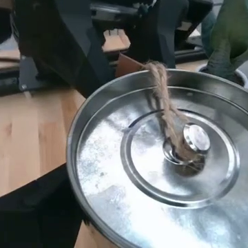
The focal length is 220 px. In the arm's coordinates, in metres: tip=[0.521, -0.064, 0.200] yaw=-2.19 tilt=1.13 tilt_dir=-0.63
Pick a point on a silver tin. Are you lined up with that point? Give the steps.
Silver tin: at (185, 162)
Going straight down, the gripper lands at: (169, 163)
Error right in the picture ≈ 0.001 m
Error up in the picture ≈ -0.022 m
Picture right, in the arm's axes = (cos(yaw), sin(yaw)) = (cos(-2.19), sin(-2.19)) = (-0.580, -0.814)
Picture up, in the arm's axes = (-sin(yaw), cos(yaw)) = (0.814, -0.580)
Move = error right · picture right + error up · picture up = 0.001 · (-0.580, -0.814) + (-0.022) · (0.814, -0.580) = (-0.018, 0.012) m
New position = tip + move = (0.521, -0.064) + (-0.018, 0.012) = (0.503, -0.052) m
Distance to move = √((-0.018)² + 0.012²) = 0.022 m
Lined up (within 0.02 m)? 0.022 ≥ 0.02, so no
